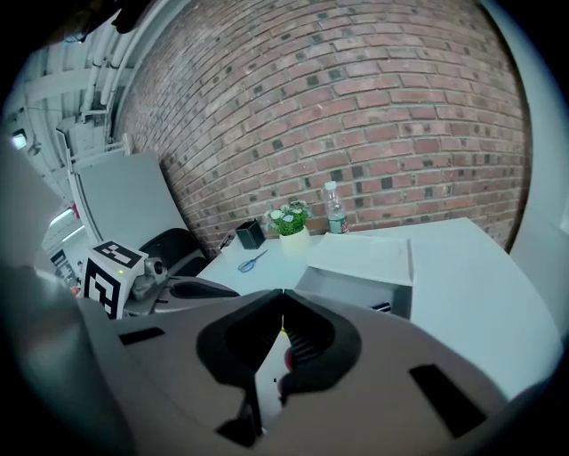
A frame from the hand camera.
Estimate how far point (213,153) lies from point (325,153) in the physical scene. [centimeters] Round it. Format: JSON
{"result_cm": 52}
Compute the depth of point (382,133) in camera coordinates. [centimeters] Round it. Format: JSON
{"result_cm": 34}
Point (277,148) farther than point (335,236) by, in centimeters? Round it. Format: JSON
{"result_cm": 9}
How far from the camera would you say point (325,153) is, in centimeters? Round it. Format: JSON
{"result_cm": 44}
What distance separates point (213,153) from the camera, in centimeters? Round it. Format: JSON
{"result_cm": 57}
distance from camera to point (246,301), in centimeters? Round it. Format: JSON
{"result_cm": 8}
